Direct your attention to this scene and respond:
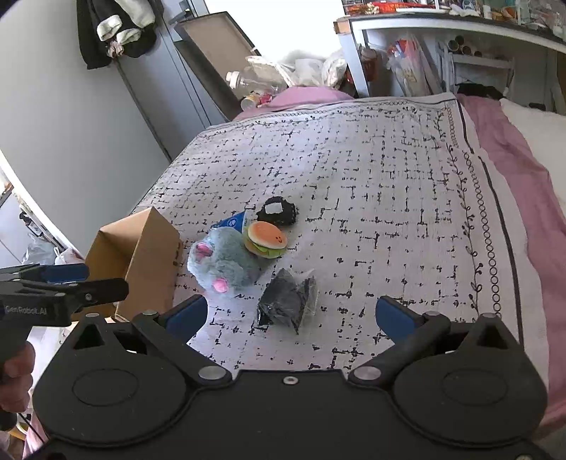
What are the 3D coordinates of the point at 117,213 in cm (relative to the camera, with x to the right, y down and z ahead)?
(-108.2, -12.3, 139.7)

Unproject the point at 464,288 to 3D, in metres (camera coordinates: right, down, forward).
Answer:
(0.191, 0.061, 0.241)

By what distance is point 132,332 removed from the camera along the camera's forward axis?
7.2 centimetres

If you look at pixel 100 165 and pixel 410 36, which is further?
pixel 100 165

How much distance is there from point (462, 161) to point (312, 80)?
61.8 centimetres

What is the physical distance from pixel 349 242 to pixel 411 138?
270 mm

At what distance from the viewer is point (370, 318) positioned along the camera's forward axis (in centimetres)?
25.6

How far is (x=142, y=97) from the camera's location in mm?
1374

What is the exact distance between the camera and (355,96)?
32.14 inches

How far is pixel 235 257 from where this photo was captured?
0.993ft

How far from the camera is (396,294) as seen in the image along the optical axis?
26.5cm

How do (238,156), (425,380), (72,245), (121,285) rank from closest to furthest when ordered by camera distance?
(425,380) < (121,285) < (238,156) < (72,245)

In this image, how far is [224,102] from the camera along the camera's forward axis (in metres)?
0.873

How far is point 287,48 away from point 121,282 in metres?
1.197

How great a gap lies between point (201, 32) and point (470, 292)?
113.4 centimetres

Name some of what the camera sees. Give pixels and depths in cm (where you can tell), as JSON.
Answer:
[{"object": "open cardboard box", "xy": [142, 262], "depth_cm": 32.2}, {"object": "blue packet", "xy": [232, 223]}, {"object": "patterned bedspread", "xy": [389, 184], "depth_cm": 37.2}, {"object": "burger plush", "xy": [266, 240], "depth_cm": 31.8}, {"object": "pink sheet", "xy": [524, 184]}, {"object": "black plush", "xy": [277, 211], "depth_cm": 37.7}]

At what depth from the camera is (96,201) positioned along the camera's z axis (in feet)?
4.079

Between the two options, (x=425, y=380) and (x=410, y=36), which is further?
(x=410, y=36)
